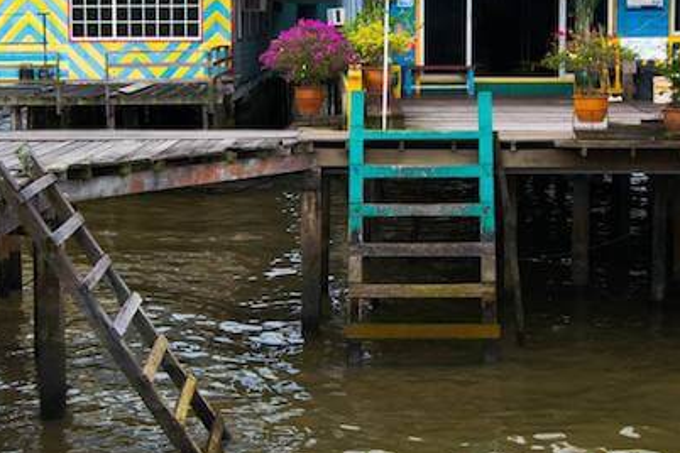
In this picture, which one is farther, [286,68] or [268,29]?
[268,29]

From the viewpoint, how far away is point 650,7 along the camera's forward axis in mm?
20032

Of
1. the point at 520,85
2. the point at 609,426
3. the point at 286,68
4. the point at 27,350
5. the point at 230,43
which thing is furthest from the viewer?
the point at 230,43

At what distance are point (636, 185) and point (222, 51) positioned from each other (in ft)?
25.6

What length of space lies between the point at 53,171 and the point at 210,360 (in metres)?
2.89

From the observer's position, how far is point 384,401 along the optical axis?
467 inches

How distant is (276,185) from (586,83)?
35.6 feet

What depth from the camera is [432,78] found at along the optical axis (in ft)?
63.3

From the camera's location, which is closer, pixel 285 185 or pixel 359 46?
pixel 359 46

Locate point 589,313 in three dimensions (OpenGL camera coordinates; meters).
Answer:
(2.65, -0.92, -15.04)

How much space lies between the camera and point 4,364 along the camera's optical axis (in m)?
13.0

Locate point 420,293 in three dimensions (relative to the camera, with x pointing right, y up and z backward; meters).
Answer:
(0.73, -0.61, -12.71)

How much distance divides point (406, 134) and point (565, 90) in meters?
7.00

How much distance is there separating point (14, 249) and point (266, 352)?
343cm

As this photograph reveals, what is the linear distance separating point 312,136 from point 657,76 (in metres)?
5.47

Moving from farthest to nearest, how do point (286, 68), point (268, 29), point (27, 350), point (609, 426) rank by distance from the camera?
point (268, 29)
point (286, 68)
point (27, 350)
point (609, 426)

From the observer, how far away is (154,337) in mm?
10155

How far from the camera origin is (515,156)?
45.7 feet

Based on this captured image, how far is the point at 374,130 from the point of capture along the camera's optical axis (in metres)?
13.8

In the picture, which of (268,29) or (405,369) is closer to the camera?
(405,369)

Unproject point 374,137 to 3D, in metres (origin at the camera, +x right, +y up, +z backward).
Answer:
(0.34, 0.87, -13.61)

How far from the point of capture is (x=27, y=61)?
2427 cm

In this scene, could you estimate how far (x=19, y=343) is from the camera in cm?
1369
